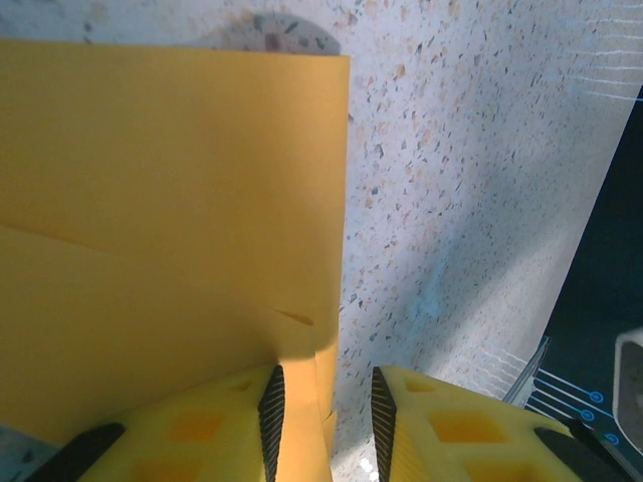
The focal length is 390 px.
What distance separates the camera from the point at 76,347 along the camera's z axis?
57 mm

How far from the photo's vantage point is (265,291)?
8.2cm

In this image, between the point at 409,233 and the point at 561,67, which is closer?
the point at 409,233

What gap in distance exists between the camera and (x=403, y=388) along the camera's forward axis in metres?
0.075

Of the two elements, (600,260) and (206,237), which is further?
(600,260)

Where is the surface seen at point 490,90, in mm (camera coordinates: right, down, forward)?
(60, -53, 138)

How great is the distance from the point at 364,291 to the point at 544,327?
0.517 meters

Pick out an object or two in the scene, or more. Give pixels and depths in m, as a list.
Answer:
- paper (171, 201): 0.060 m

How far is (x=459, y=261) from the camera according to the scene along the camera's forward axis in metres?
0.174

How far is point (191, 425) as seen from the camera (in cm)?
6.4

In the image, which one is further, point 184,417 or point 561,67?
point 561,67

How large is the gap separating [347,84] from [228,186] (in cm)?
3.4

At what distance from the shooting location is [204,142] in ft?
0.198

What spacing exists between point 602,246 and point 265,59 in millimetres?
660

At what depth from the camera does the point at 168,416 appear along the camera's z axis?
0.216 ft

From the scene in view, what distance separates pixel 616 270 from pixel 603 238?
50 mm

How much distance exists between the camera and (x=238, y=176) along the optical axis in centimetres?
6.7

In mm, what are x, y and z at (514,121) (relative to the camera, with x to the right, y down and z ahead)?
(83, -51, 167)
